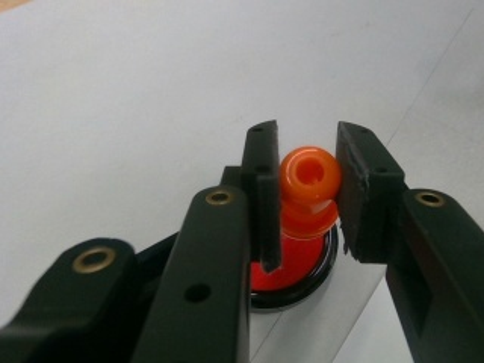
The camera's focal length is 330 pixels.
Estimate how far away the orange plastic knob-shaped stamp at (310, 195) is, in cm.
10.5
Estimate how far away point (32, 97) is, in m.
0.200
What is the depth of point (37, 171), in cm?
17.1
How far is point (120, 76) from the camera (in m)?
0.219
